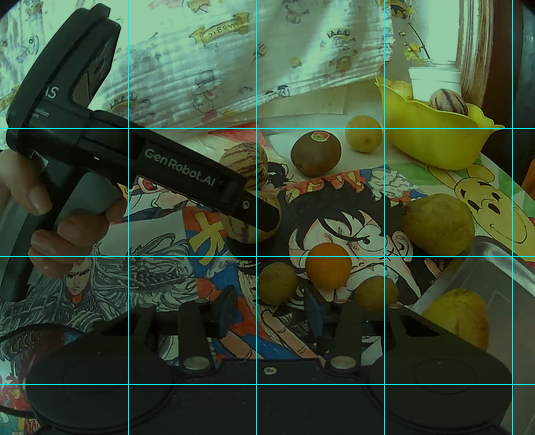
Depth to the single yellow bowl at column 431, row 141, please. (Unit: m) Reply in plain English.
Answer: In this image, the depth of the single yellow bowl at column 431, row 141 is roughly 0.264 m.
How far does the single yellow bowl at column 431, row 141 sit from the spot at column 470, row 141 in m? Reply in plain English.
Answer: The direct distance between the spot at column 470, row 141 and the single yellow bowl at column 431, row 141 works out to 0.059 m.
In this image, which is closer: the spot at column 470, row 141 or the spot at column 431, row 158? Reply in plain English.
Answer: Comparing the spot at column 470, row 141 and the spot at column 431, row 158, the smaller distance from the camera belongs to the spot at column 470, row 141.
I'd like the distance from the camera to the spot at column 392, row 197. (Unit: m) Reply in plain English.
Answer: The depth of the spot at column 392, row 197 is 0.253 m.
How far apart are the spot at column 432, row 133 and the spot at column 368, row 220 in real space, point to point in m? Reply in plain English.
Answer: The straight-line distance between the spot at column 432, row 133 and the spot at column 368, row 220 is 0.165 m.
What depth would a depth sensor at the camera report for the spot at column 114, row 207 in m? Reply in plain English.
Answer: The scene depth at the spot at column 114, row 207 is 0.121 m.
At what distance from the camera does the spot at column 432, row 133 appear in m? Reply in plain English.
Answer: From where the picture was taken, the spot at column 432, row 133 is about 0.253 m away.
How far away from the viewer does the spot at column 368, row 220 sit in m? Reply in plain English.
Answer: The camera is separated from the spot at column 368, row 220 by 0.225 m.
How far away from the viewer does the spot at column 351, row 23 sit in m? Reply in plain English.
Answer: The spot at column 351, row 23 appears at a camera distance of 0.254 m.
